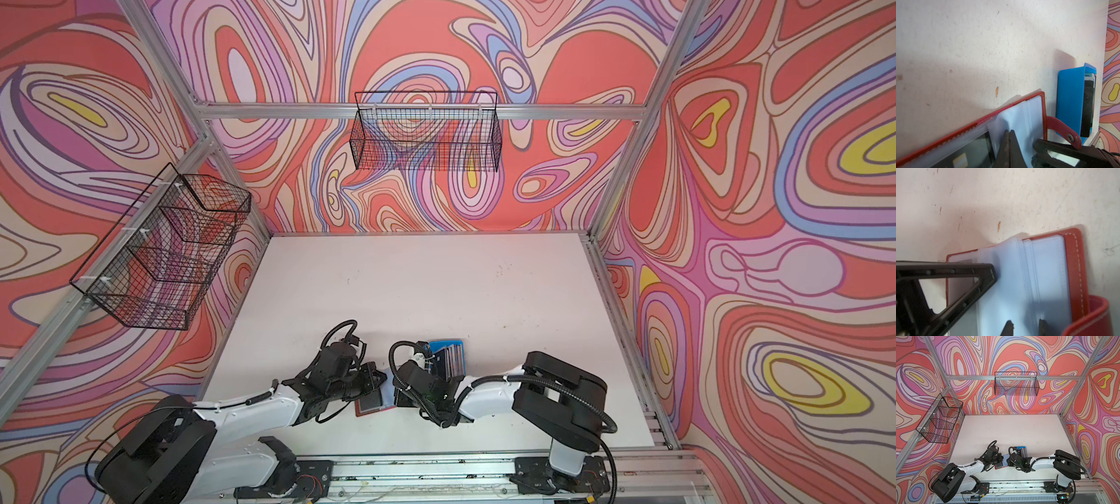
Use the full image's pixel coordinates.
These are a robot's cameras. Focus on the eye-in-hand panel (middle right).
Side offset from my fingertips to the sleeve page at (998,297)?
Best guess: 2.2 cm left.

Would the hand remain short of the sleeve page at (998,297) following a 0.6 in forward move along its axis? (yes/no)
Yes

